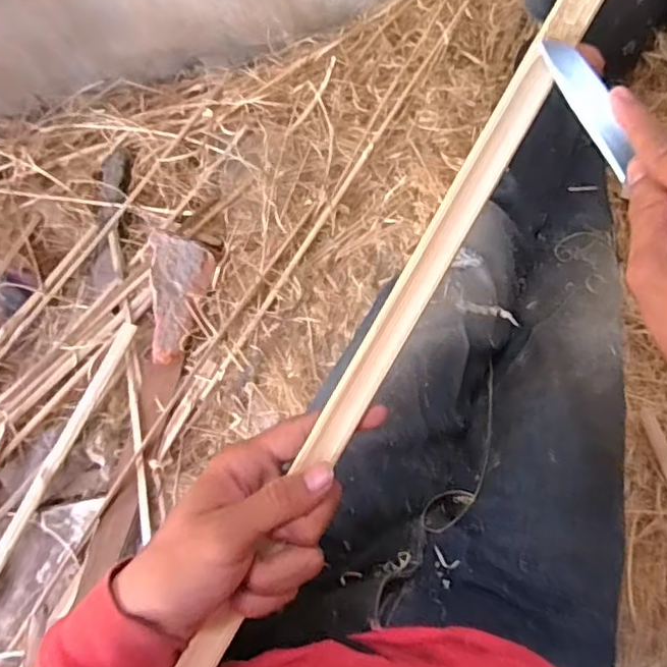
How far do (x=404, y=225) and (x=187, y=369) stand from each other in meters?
0.375

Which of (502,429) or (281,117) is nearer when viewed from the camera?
(502,429)

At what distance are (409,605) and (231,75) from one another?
2.725 ft

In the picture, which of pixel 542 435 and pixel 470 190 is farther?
pixel 542 435

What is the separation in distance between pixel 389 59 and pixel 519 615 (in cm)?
80.9

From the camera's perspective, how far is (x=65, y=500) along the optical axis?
90.7 centimetres

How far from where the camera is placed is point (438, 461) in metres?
0.552

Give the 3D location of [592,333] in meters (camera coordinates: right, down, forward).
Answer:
(0.275, -0.001, 0.615)

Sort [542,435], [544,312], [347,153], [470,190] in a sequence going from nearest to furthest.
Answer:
1. [470,190]
2. [542,435]
3. [544,312]
4. [347,153]

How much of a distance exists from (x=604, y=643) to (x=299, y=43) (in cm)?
89.5

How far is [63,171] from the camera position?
101.0 centimetres

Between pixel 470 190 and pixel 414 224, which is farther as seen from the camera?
pixel 414 224

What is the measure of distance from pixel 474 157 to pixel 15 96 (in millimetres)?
969

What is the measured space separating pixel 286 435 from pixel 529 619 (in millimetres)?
277

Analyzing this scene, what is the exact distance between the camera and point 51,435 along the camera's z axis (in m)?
0.922

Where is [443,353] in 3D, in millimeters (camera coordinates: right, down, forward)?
(109, 19, 574)

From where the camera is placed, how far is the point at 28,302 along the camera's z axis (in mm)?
948

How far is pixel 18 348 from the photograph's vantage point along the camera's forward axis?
958mm

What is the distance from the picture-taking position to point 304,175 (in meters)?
0.936

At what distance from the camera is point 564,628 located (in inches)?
18.36

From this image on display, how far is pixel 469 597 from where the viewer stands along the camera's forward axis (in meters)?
0.480

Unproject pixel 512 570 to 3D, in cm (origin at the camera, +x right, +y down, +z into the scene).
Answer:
(14.8, 19.1, 48.4)

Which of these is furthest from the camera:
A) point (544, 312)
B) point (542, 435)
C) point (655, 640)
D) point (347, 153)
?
point (347, 153)
